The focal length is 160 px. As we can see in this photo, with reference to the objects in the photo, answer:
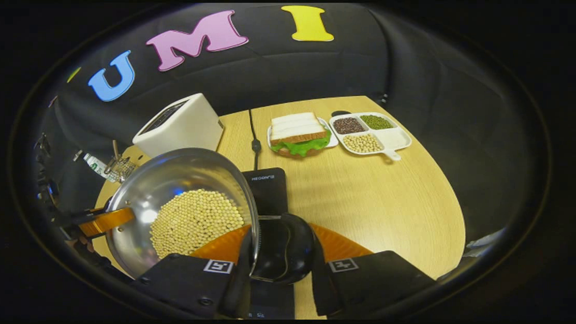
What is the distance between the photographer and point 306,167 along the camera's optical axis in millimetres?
260

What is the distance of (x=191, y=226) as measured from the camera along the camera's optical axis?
6.37 inches

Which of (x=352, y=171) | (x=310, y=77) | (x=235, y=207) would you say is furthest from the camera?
(x=310, y=77)

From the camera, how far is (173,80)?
15.04 inches

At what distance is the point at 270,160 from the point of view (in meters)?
0.285

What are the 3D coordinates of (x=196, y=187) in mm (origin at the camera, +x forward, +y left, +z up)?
(203, 136, -40)

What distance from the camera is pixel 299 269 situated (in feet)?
0.257

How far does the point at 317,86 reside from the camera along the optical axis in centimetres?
53.8

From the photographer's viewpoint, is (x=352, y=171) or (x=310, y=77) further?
(x=310, y=77)

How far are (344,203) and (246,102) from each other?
1.799 ft

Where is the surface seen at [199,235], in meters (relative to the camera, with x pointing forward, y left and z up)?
(0.152, 0.112, -0.104)

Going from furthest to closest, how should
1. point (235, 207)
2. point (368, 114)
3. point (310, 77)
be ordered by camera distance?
point (310, 77) → point (368, 114) → point (235, 207)

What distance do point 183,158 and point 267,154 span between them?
158mm

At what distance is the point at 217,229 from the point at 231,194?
0.056m

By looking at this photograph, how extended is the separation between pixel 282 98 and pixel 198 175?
0.497 m

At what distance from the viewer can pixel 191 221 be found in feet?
0.549

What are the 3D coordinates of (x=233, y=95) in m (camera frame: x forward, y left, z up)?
(0.525, 0.203, 0.297)

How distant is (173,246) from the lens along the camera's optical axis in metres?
0.134

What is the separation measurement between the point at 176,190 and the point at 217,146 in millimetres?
176

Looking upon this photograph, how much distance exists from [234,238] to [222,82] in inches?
22.89

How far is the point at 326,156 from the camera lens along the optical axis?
269 mm

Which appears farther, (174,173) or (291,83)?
(291,83)

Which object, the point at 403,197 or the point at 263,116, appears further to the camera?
the point at 263,116
